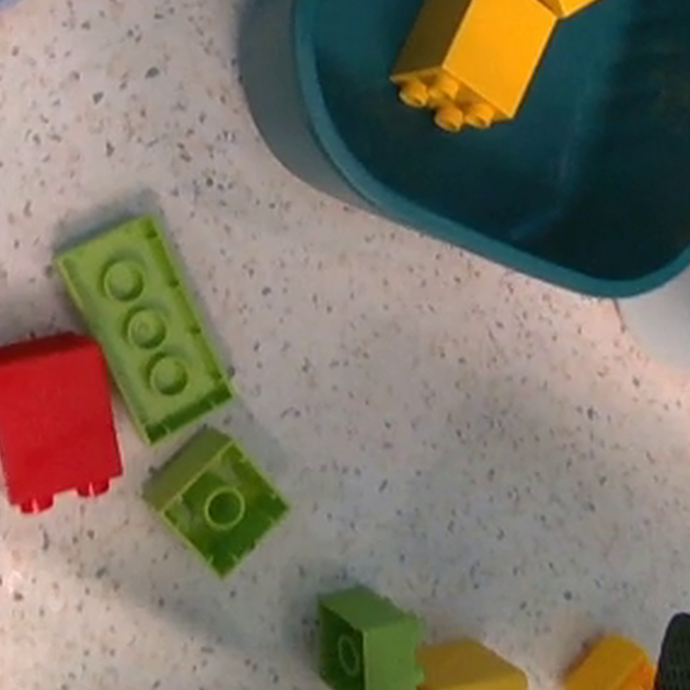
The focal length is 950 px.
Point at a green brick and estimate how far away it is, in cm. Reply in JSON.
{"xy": [127, 291], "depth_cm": 28.0}
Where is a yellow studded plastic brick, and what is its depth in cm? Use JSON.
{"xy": [466, 64], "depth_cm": 29.3}
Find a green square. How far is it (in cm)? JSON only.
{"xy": [369, 642], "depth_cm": 30.1}
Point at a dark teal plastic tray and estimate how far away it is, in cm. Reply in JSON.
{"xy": [596, 194], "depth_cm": 34.2}
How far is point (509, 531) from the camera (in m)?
0.362
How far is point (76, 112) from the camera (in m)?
0.278
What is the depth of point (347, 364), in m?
0.324
